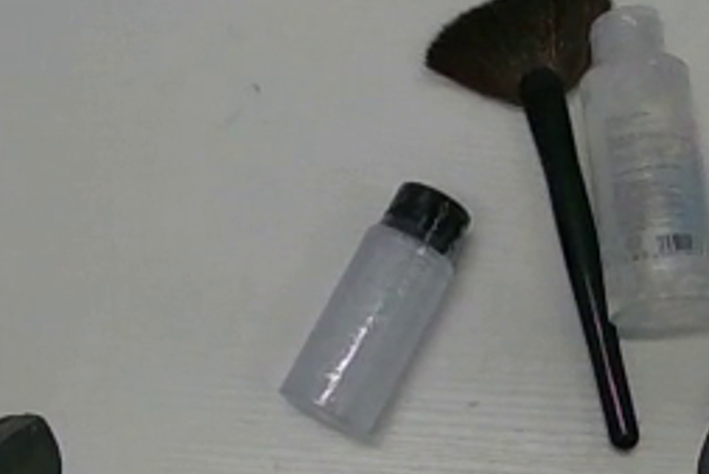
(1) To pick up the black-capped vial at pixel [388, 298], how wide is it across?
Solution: Width-wise, the black-capped vial at pixel [388, 298] comes in at 3.6 centimetres.
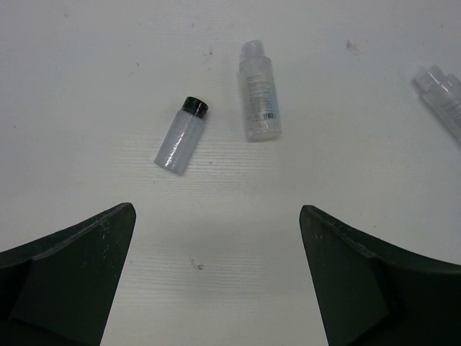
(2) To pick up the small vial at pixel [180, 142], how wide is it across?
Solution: Width-wise, the small vial at pixel [180, 142] comes in at 3.5 centimetres.
